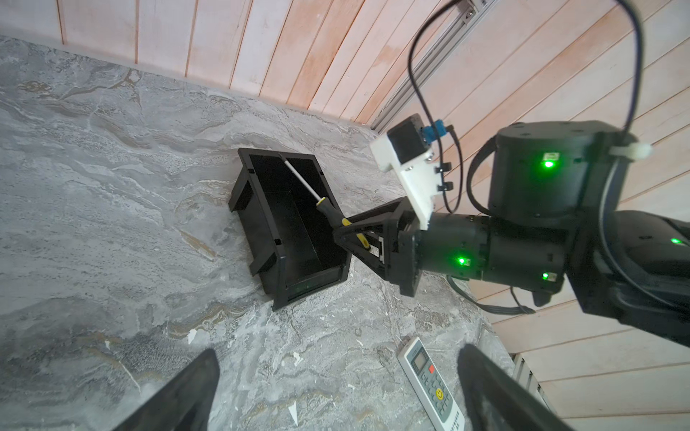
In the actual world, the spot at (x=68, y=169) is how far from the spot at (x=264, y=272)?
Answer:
About 221 mm.
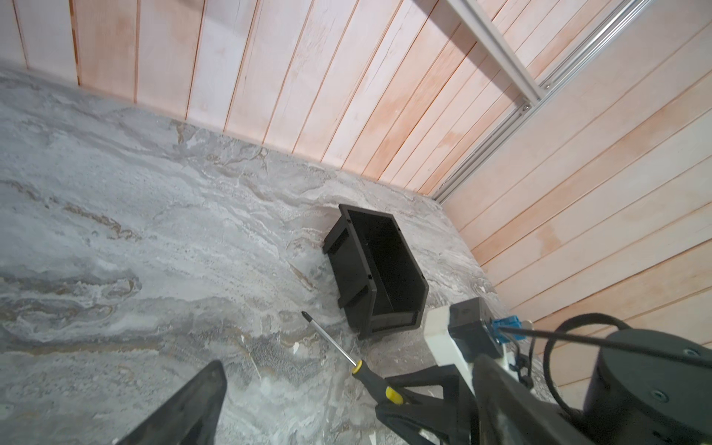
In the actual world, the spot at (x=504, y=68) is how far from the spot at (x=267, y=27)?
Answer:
About 486 mm.
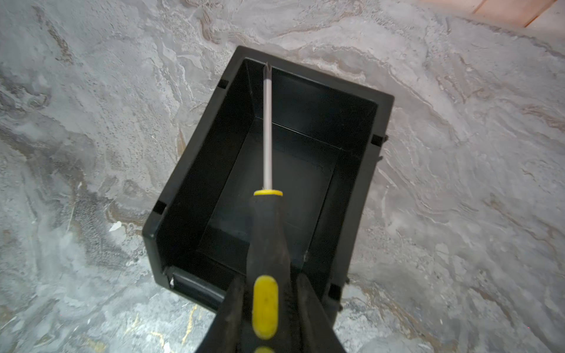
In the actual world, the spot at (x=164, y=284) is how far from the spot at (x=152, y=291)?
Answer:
About 53 mm.
